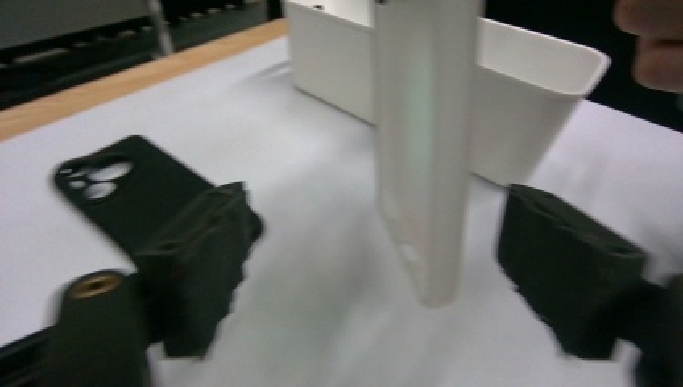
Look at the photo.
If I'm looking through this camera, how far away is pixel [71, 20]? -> 132.2 cm
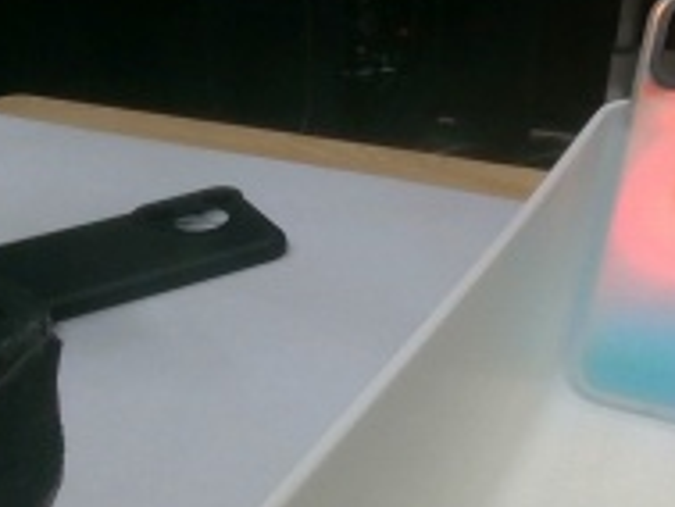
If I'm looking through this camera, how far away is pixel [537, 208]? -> 21.6 cm
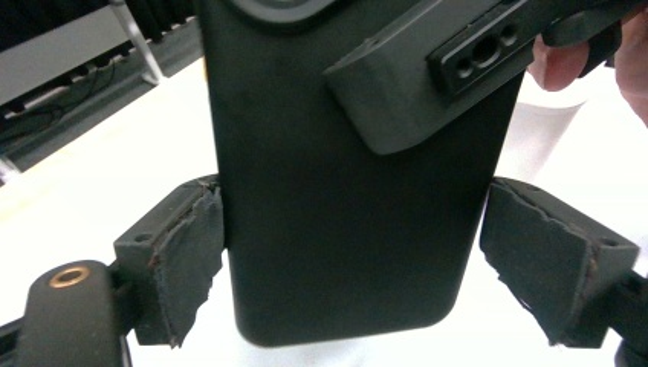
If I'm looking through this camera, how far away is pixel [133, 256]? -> 6.1 cm
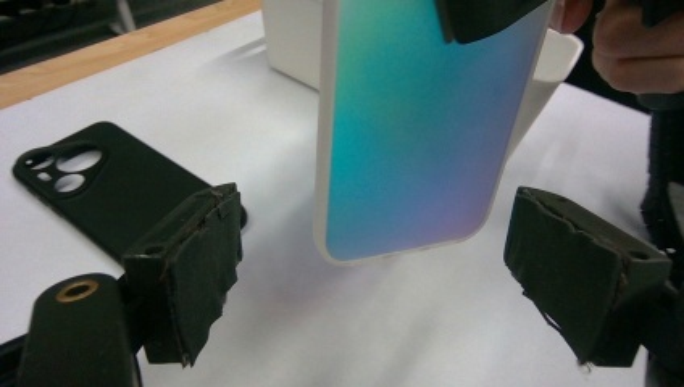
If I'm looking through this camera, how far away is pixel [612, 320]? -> 5.8 cm
